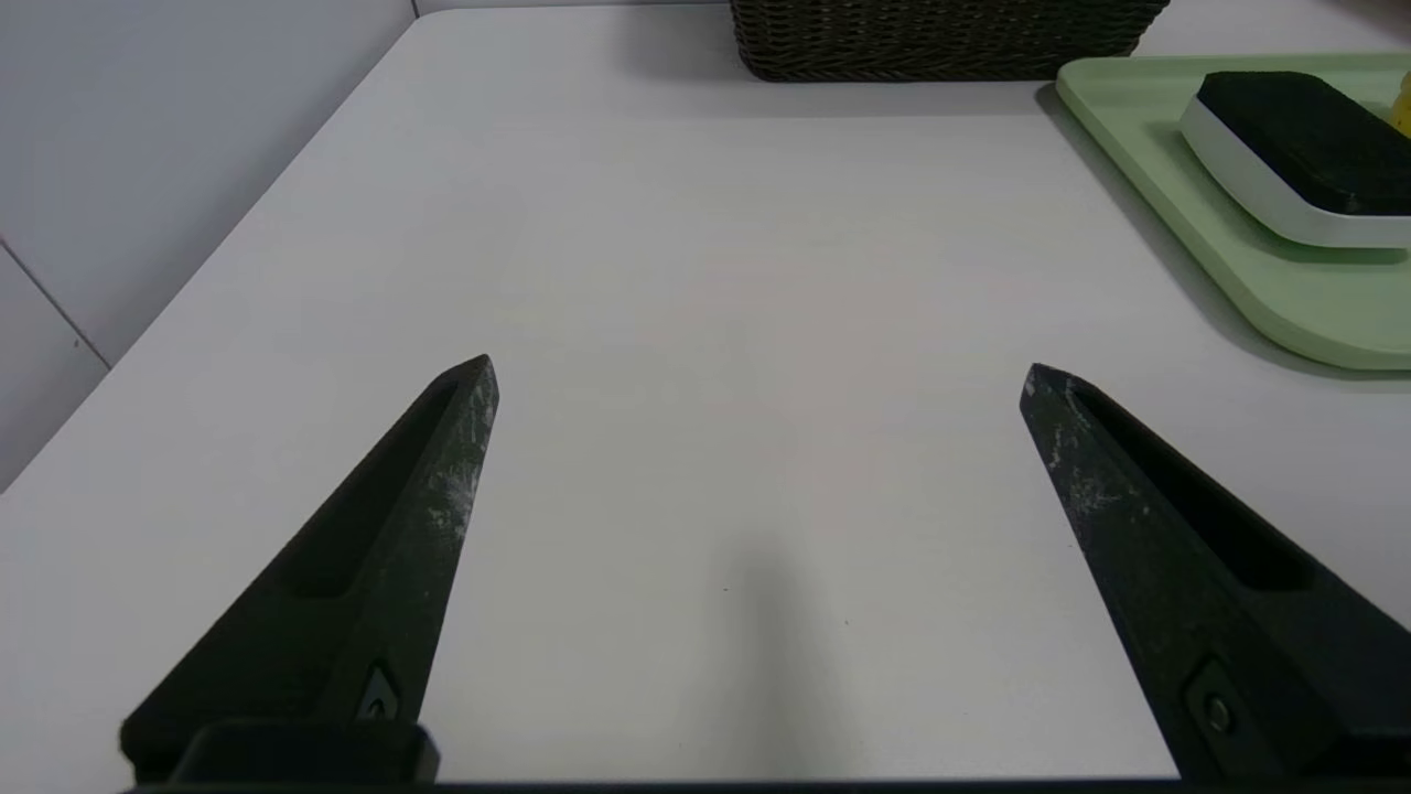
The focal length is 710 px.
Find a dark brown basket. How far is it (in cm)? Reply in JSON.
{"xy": [810, 40], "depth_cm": 40.9}
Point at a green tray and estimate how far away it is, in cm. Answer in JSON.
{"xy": [1320, 296], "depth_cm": 27.3}
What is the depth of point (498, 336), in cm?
26.8
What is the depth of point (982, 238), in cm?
30.9
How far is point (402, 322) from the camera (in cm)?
27.6
